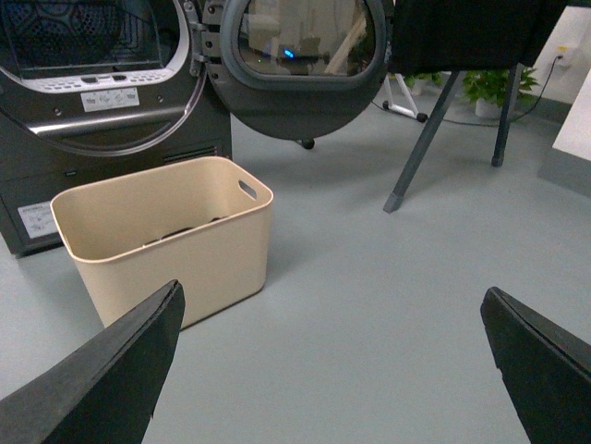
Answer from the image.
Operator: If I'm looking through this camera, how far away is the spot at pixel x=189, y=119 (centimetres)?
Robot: Estimated at 98 centimetres.
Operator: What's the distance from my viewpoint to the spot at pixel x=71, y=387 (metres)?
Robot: Maybe 0.06 metres.
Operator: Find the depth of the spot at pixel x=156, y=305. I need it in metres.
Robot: 0.09 metres or so.
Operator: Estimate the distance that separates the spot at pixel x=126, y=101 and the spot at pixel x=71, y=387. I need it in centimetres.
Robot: About 97 centimetres, straight-line.
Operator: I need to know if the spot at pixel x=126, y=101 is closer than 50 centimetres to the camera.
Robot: nope
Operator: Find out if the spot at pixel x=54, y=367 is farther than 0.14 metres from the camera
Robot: nope
